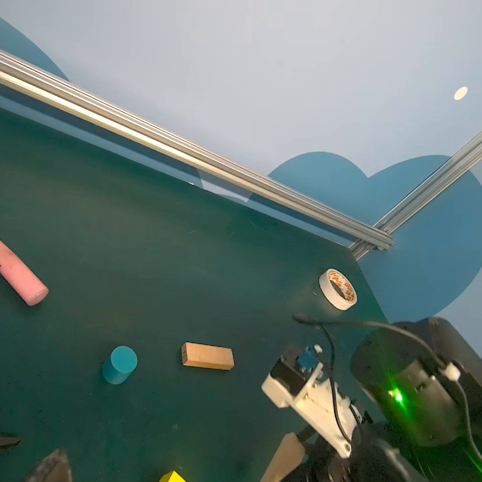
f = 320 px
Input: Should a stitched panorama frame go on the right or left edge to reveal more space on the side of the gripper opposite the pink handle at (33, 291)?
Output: Right.
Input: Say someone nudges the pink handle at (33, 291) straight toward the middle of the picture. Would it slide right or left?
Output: Right.
